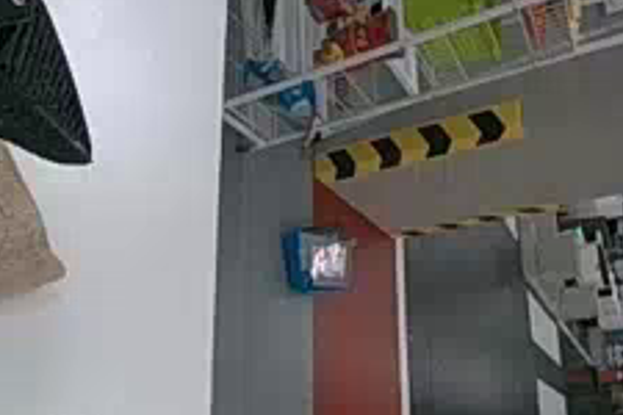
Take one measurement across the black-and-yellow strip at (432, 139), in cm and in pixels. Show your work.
Real size ≈ 78.9 cm
Endpoints: (317, 168), (521, 118)
Size in the image = √((521 − 317)² + (168 − 118)²) = 210 px
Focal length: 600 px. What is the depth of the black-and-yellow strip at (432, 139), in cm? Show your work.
Distance from the camera = focal length × real size / size in the image = 600 × 78.9 / 210 = 225.4 cm
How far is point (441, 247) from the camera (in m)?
3.88
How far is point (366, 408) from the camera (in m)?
2.56
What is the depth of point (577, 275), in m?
6.78
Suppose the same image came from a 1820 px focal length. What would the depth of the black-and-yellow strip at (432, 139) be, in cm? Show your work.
Distance from the camera = focal length × real size / size in the image = 1820 × 78.9 / 210 = 683.8 cm
